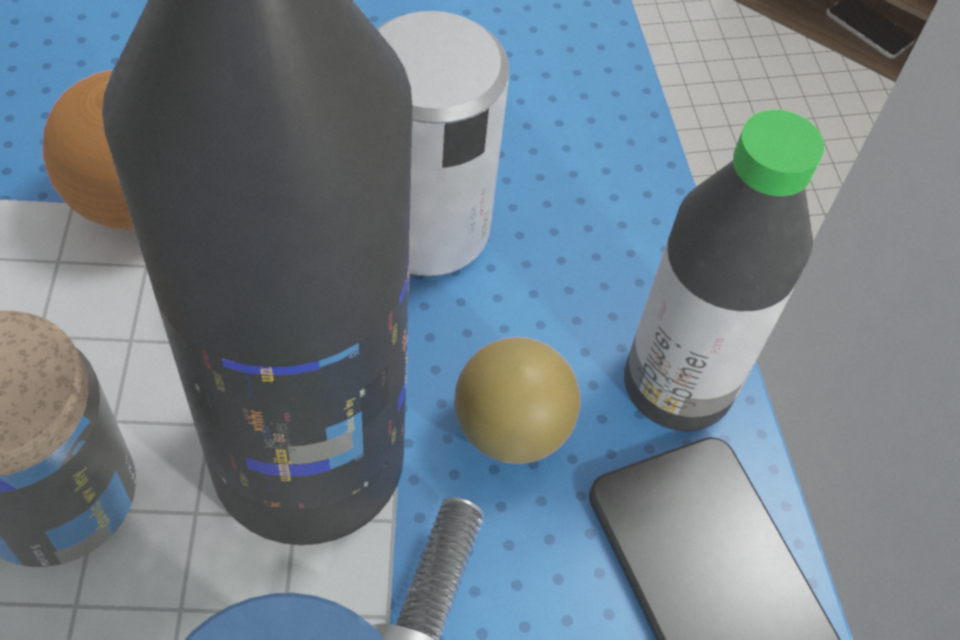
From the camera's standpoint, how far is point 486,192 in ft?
1.795

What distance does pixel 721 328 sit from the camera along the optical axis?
471mm

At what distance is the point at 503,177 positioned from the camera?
0.625 meters

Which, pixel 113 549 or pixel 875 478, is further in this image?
pixel 875 478

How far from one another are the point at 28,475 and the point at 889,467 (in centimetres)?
79.2

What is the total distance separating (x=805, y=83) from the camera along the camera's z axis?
1967 mm

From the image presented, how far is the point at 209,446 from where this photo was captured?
45.3cm

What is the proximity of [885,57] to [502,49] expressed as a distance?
66.10 inches

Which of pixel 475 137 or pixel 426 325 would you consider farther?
pixel 426 325

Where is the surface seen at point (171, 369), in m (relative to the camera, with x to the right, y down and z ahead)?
(-0.146, 0.023, 0.547)

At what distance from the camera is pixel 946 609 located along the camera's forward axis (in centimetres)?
94.4

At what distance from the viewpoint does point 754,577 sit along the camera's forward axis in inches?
19.79

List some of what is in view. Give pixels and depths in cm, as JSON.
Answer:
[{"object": "ball", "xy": [517, 400], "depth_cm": 49.0}, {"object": "can", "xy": [451, 134], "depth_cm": 49.2}]

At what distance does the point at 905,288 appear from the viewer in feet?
3.124

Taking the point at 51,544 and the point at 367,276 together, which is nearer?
the point at 367,276

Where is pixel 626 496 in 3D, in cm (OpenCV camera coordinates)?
(6.6, 7.9, 51.9)

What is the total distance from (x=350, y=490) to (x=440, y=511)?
46mm

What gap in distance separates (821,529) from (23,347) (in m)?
0.921
